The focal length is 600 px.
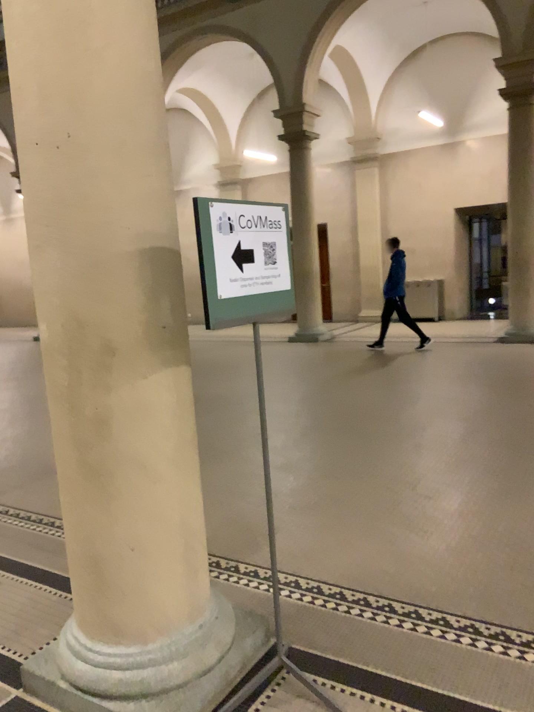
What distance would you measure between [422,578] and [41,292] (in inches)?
88.5

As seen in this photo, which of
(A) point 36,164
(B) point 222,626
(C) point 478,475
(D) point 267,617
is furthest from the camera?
(C) point 478,475

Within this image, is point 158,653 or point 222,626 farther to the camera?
point 222,626

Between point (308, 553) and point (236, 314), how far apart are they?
1.86m

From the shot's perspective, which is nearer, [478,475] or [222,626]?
[222,626]

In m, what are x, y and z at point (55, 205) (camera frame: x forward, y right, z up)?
(1.95, -0.69, 0.47)

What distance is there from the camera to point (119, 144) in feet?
6.42

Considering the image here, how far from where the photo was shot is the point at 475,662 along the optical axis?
233 cm

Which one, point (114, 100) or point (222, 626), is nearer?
point (114, 100)

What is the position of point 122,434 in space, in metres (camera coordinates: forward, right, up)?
(2.05, -0.49, -0.30)

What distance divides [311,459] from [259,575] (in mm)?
1771

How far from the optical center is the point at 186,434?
222 cm

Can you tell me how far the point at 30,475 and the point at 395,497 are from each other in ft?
9.60

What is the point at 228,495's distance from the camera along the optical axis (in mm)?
4219

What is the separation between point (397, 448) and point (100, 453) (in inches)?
129

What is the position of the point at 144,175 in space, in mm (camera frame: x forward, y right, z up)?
(2020, -411, 587)

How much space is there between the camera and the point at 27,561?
11.3 feet

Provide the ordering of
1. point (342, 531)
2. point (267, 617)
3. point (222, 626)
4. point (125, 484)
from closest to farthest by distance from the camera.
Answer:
point (125, 484)
point (222, 626)
point (267, 617)
point (342, 531)

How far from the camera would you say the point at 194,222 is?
1.78 m

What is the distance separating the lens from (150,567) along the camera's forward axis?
2.12 metres

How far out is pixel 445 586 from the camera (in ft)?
9.45

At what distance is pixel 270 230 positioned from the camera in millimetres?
2061

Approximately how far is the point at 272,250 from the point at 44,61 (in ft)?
3.09
